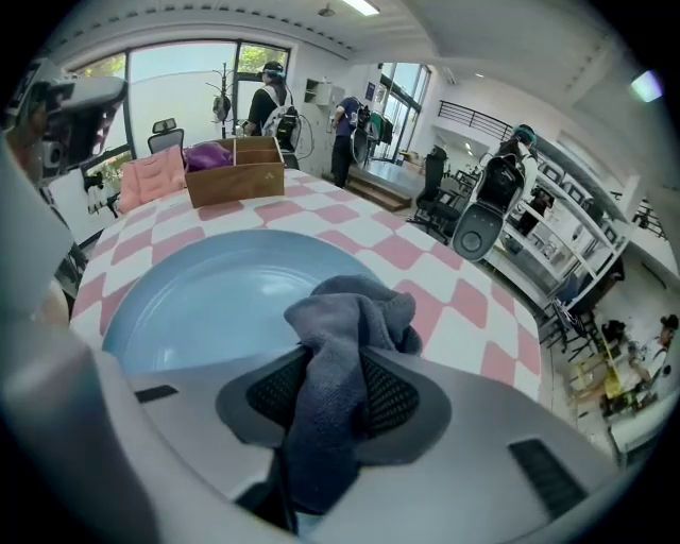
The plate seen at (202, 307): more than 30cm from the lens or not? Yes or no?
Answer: no
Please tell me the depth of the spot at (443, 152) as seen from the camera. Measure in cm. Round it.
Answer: 155
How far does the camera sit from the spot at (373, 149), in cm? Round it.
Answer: 404
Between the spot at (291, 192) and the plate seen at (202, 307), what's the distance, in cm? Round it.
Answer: 30
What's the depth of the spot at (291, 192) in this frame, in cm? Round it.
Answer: 34
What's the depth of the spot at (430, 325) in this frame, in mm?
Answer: 155
